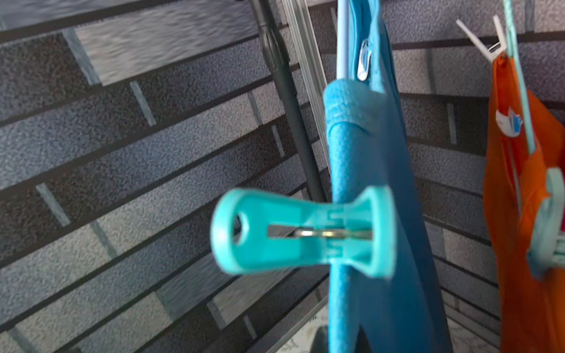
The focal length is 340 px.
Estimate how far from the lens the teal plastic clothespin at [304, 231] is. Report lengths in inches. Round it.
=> 3
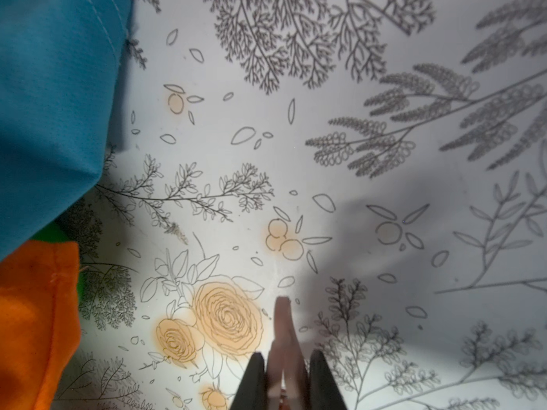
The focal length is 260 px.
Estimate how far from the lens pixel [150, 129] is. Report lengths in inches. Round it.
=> 5
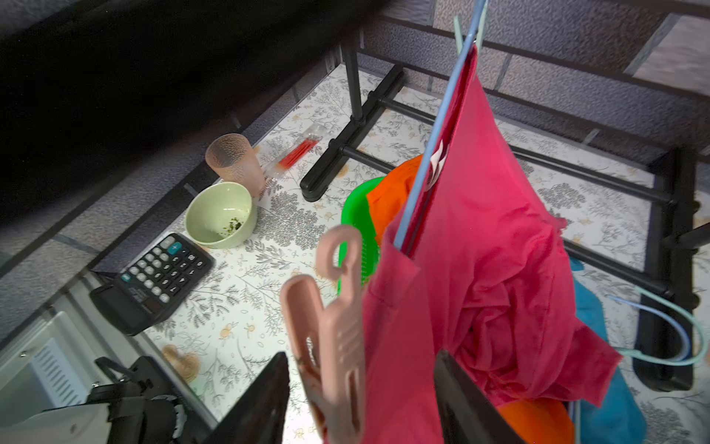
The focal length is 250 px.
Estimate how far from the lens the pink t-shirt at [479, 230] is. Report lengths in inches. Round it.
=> 12
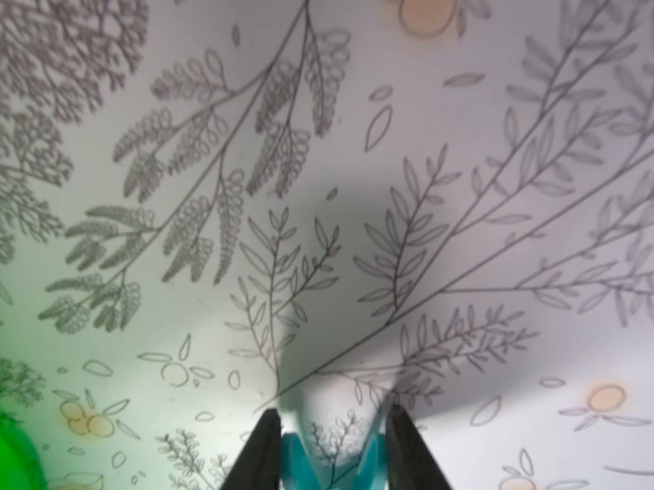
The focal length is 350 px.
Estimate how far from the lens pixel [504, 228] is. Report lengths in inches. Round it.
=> 3
